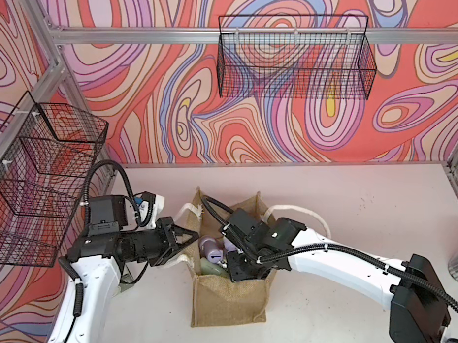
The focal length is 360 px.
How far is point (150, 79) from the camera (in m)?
1.023
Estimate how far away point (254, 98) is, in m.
1.073
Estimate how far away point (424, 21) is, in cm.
90.6
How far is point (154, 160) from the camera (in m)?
1.252
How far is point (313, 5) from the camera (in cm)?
88.6
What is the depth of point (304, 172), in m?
1.255
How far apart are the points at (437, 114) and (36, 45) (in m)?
1.120
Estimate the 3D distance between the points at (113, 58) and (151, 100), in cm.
15.1
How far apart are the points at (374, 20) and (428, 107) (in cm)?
33.9
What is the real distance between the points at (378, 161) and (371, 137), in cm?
11.7
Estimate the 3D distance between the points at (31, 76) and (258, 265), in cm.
72.4
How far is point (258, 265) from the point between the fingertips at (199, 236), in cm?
21.1
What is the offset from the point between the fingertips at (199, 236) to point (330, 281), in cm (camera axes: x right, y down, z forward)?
25.1, 5.2, -20.0
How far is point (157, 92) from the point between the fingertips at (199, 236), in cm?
50.6
